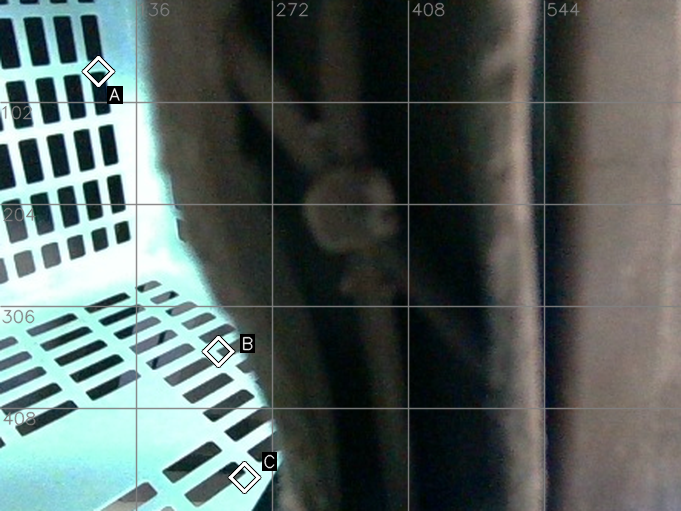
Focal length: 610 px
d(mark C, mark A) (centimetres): 20.0
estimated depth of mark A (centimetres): 29.3
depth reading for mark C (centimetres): 22.7
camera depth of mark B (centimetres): 28.3
